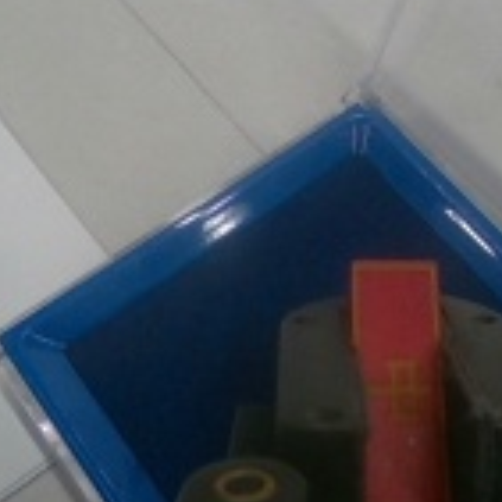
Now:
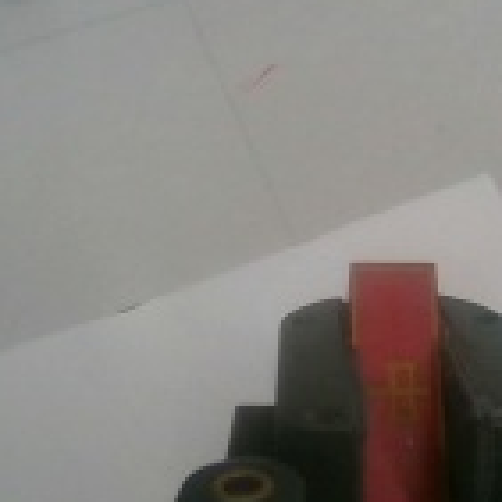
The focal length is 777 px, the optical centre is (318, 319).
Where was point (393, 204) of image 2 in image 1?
out of view
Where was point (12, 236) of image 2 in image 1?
out of view
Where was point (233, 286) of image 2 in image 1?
out of view
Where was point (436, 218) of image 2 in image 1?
out of view
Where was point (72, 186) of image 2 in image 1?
out of view
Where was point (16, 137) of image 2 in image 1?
out of view
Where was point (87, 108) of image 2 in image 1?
out of view
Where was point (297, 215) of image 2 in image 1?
out of view
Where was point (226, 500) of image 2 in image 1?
on the gripper
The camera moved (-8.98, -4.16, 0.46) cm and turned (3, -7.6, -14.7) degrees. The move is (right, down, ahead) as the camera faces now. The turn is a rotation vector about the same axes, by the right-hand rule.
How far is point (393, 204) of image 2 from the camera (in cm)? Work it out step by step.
Same point in image 1: out of view, so can't triangulate
Estimated depth ≈ 19.1 cm
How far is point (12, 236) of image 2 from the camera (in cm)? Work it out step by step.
Same point in image 1: out of view, so can't triangulate
Estimated depth ≈ 19.1 cm
